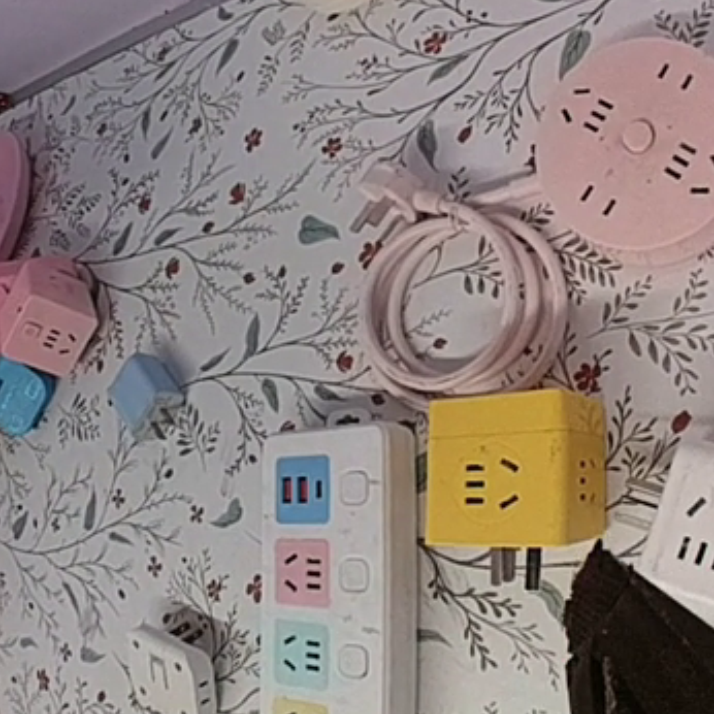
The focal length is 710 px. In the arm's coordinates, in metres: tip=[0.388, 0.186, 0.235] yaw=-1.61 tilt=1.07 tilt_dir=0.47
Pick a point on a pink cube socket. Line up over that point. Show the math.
Pink cube socket: at (46, 320)
Going straight down, the gripper lands at: (638, 544)
Error right in the image ≈ -0.373 m
Error up in the image ≈ 0.178 m
Image right, in the arm's axes = (cos(yaw), sin(yaw)) = (cos(-1.61), sin(-1.61)) = (-0.039, -0.999)
Image up, in the arm's axes = (-sin(yaw), cos(yaw)) = (0.999, -0.039)
Move = error right × image right + error up × image up = -0.373 × (-0.039, -0.999) + 0.178 × (0.999, -0.039) = (0.192, 0.366) m
Target = tip + move = (0.388, 0.186) + (0.192, 0.366) = (0.580, 0.552) m
Distance to move = √(0.192² + 0.366²) = 0.413 m
Lined up to begin with (within 0.02 m)? 0.413 ≥ 0.02, so no
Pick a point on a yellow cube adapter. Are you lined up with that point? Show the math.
Yellow cube adapter: at (518, 459)
Going straight down, the gripper lands at: (638, 544)
Error right in the image ≈ -0.028 m
Error up in the image ≈ 0.039 m
Image right, in the arm's axes = (cos(yaw), sin(yaw)) = (cos(-1.61), sin(-1.61)) = (-0.039, -0.999)
Image up, in the arm's axes = (-sin(yaw), cos(yaw)) = (0.999, -0.039)
Move = error right × image right + error up × image up = -0.028 × (-0.039, -0.999) + 0.039 × (0.999, -0.039) = (0.040, 0.026) m
Target = tip + move = (0.388, 0.186) + (0.040, 0.026) = (0.428, 0.212) m
Distance to move = √(0.040² + 0.026²) = 0.048 m
Lined up (within 0.02 m)? 0.048 ≥ 0.02, so no
